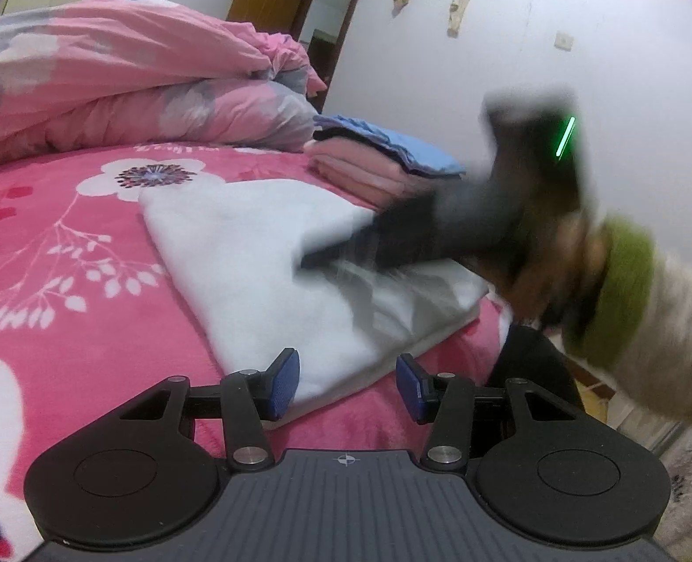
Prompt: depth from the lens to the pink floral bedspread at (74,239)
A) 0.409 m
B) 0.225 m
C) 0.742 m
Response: B

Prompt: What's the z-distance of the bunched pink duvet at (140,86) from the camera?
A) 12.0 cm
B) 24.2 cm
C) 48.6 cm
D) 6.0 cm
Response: C

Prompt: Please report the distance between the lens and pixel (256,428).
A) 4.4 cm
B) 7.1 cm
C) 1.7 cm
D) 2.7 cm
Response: B

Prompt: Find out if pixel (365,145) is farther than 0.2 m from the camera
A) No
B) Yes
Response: B

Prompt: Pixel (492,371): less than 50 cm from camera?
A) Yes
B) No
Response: A

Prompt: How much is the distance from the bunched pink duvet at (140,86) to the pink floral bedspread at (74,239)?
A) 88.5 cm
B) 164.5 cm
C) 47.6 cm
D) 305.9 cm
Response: C

